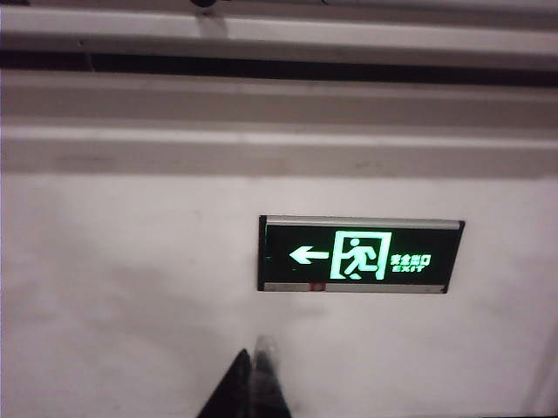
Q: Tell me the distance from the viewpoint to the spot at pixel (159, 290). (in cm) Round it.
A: Estimated at 35cm.
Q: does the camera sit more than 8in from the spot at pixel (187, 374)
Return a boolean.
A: true
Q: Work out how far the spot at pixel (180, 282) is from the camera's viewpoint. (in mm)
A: About 353mm from the camera.
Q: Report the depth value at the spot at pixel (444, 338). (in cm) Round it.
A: Around 39cm.
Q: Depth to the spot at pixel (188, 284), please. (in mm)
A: 354mm from the camera.
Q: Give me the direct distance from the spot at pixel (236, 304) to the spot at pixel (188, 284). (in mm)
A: Roughly 47mm in a straight line.
